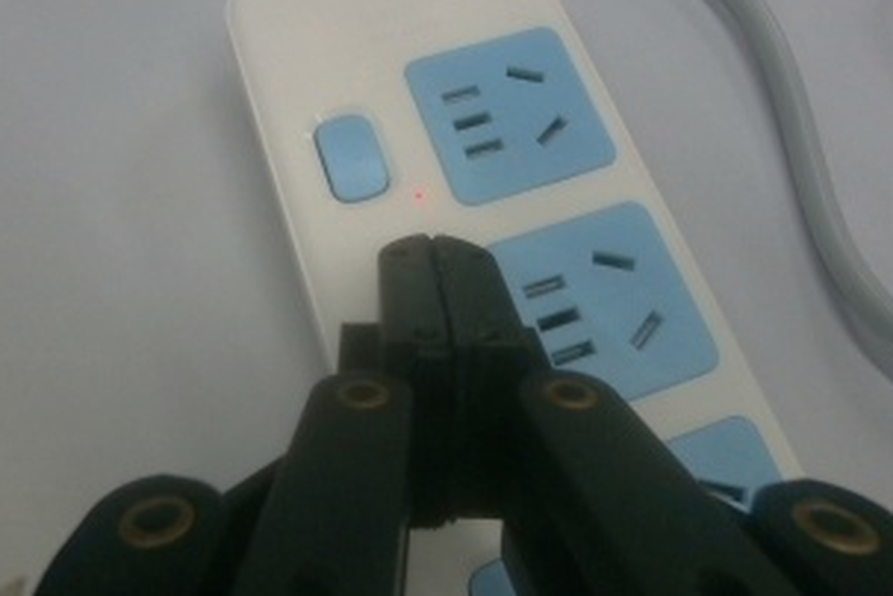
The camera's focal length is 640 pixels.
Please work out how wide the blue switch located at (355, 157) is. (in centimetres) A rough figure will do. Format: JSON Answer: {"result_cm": 1}
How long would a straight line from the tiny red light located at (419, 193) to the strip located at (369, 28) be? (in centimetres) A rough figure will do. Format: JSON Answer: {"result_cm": 4}
